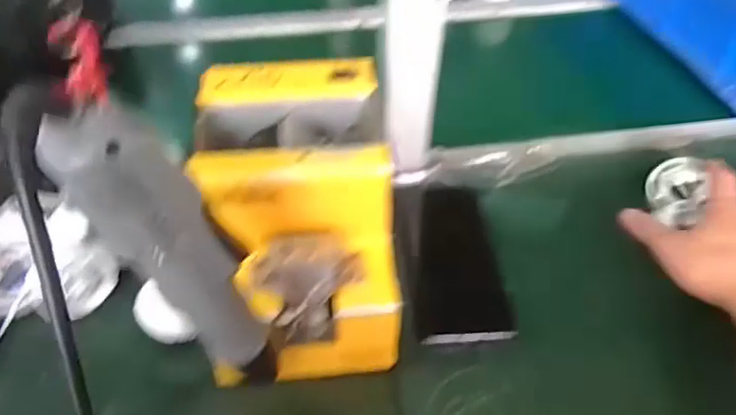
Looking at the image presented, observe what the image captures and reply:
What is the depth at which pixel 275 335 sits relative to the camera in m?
0.338

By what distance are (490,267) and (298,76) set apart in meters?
0.224

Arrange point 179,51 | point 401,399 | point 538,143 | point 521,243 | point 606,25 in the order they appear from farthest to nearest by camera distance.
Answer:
point 179,51 → point 606,25 → point 538,143 → point 521,243 → point 401,399

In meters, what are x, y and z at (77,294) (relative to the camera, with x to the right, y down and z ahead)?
(-0.218, 0.065, 0.411)

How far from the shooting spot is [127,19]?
0.825m

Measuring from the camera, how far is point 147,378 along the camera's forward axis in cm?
40.2

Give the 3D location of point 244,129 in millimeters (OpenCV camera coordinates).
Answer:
(-88, -56, 391)

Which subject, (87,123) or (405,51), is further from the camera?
(405,51)

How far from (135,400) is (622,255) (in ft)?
1.300

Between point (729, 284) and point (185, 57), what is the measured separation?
31.35 inches

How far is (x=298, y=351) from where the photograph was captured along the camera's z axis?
354 mm

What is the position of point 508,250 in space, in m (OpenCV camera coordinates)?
(0.122, 0.037, 0.477)

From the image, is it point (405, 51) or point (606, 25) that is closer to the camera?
point (405, 51)

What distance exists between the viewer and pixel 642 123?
2.332 ft

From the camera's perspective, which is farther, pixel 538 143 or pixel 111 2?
pixel 111 2

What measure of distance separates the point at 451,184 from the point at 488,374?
7.61 inches

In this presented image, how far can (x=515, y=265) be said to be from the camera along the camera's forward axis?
46.8cm

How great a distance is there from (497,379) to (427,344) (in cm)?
5.5

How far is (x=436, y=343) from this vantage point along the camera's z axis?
16.07 inches

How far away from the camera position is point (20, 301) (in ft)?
1.341

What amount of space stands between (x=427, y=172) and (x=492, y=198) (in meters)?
0.068

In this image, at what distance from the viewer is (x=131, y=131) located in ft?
0.654

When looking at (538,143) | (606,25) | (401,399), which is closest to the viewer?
(401,399)
